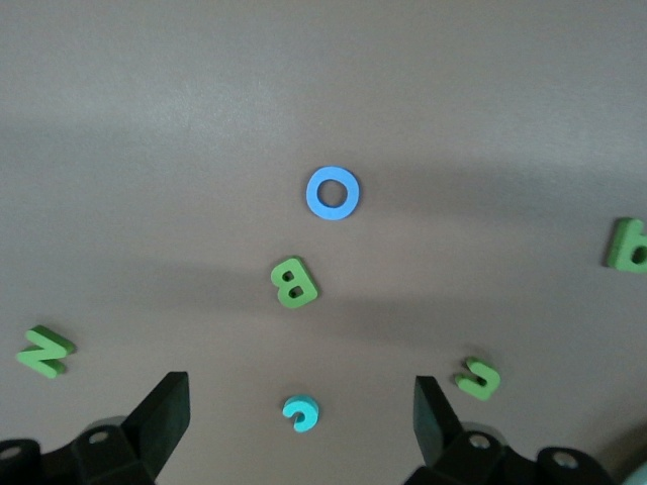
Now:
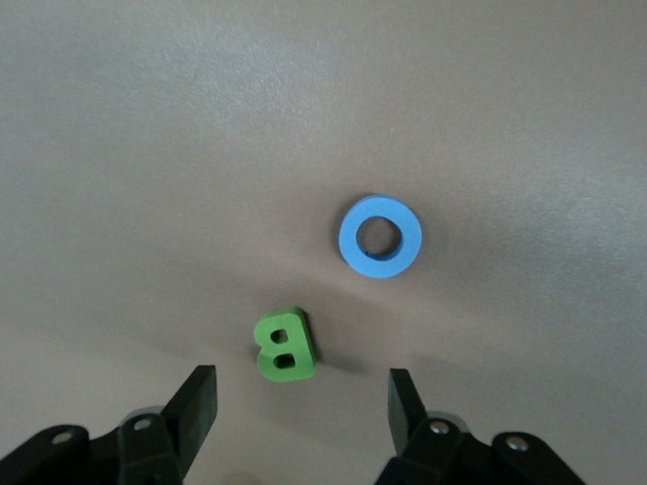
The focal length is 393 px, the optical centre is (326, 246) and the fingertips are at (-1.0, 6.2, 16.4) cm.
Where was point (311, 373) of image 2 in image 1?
[316, 295]
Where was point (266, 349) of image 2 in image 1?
[281, 287]
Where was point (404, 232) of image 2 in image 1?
[347, 185]
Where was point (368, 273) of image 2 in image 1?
[331, 217]
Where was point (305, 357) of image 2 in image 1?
[309, 285]
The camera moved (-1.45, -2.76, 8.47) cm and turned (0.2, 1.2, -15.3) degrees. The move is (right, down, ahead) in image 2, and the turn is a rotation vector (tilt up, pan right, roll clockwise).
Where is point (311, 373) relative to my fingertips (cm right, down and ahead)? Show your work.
Match in image 1: (316, 295)
Lens distortion: small
With the camera's turn undone = (316, 295) rotated by (-0.2, -1.2, 15.3) degrees = (295, 291)
Disparity in y = 291 − 373 = -82 px
Pixels from centre = 291 − 246 = 45 px
Depth = (focal length × move down − pixels from centre × move ahead) ÷ disparity = (393 × (-2.76) − 45 × 8.47) ÷ (-82) = (-1084.68 − 381.15) ÷ (-82) = -1465.83 ÷ (-82) = 17.9 cm
Right of the camera = (x − centre x) × depth ÷ focal length = (311 − 326) × 17.9 ÷ 393 = -0.7 cm
Down from the camera = (y − centre y) × depth ÷ focal length = (373 − 246) × 17.9 ÷ 393 = 5.8 cm
Offset = (right, down, depth) − fingertips = (-0.7, 5.8, 17.9) − (-1.0, 6.2, 16.4) = (0.3, -0.4, 1.5) cm
Between the fingers? maybe
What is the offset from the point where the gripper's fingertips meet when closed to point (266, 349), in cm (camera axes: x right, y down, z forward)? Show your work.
Match in image 1: (281, 287)
Lens distortion: small
With the camera's turn undone = (281, 287) rotated by (-0.2, -1.2, 15.3) degrees = (263, 274)
Disparity in y = 274 − 349 = -75 px
Pixels from centre = 274 − 246 = 28 px
Depth = (focal length × move down − pixels from centre × move ahead) ÷ disparity = (393 × (-2.76) − 28 × 8.47) ÷ (-75) = (-1084.68 − 237.16) ÷ (-75) = -1321.84 ÷ (-75) = 17.6 cm
Right of the camera = (x − centre x) × depth ÷ focal length = (266 − 326) × 17.6 ÷ 393 = -2.7 cm
Down from the camera = (y − centre y) × depth ÷ focal length = (349 − 246) × 17.6 ÷ 393 = 4.6 cm
Offset = (right, down, depth) − fingertips = (-2.7, 4.6, 17.6) − (-1.0, 6.2, 16.4) = (-1.7, -1.6, 1.2) cm
Between the fingers? maybe
